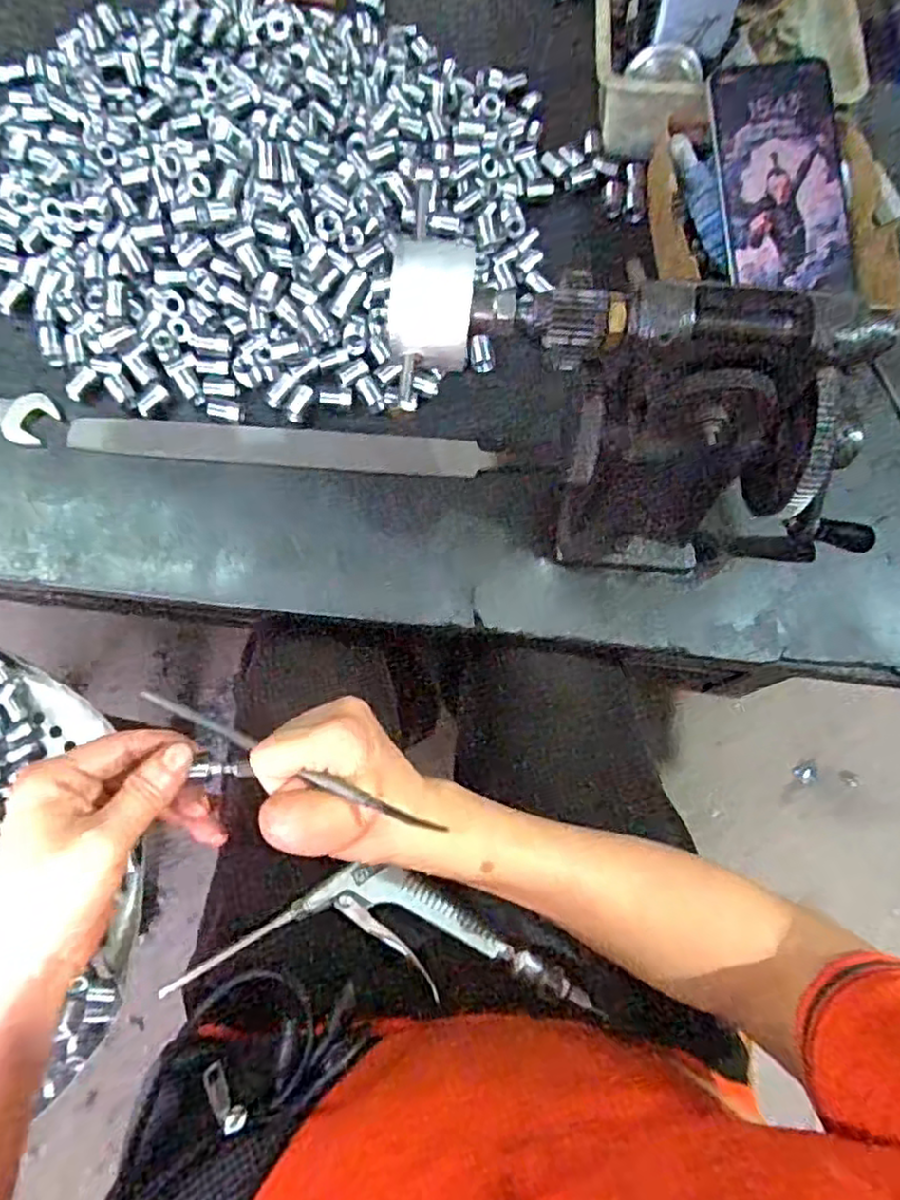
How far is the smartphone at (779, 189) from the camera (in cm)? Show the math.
Opposite edges: (765, 64), (796, 291)
True span across the line of sight: about 14.1 cm
Apparent span = sqrt((796 - 765)^2 + (291 - 64)^2) = 229 px
Focal length: about 690 px
Distance = focal length * true span / apparent span = 690 * 14.1 / 229 = 42.5 cm
